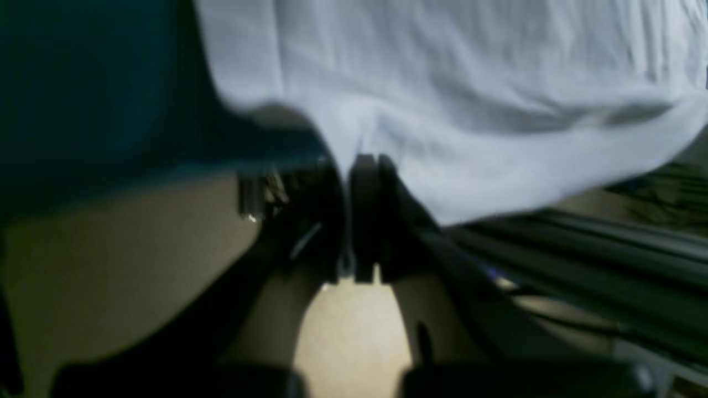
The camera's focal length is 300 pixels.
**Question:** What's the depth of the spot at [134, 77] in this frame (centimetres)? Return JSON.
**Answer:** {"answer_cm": 11}

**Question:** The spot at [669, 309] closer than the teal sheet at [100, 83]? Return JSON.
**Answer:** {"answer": false}

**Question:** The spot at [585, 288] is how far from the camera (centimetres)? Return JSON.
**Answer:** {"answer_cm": 24}

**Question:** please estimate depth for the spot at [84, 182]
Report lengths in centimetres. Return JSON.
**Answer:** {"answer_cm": 11}

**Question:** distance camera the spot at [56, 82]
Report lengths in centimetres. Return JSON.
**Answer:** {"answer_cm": 10}

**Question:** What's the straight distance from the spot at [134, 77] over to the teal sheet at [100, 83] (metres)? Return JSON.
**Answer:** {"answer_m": 0.01}

